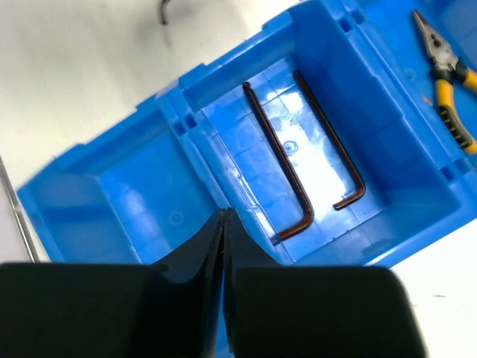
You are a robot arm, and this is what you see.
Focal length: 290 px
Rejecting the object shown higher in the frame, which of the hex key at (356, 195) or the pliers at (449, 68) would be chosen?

The hex key.

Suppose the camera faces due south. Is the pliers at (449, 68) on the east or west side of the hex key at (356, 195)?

West.

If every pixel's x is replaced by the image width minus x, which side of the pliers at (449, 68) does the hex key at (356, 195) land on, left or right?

Right.

